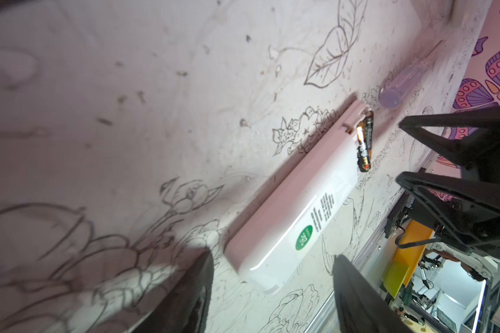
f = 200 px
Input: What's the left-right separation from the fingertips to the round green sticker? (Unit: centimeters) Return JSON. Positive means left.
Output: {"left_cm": -2.2}
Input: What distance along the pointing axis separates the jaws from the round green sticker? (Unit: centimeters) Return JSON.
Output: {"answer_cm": 2.5}
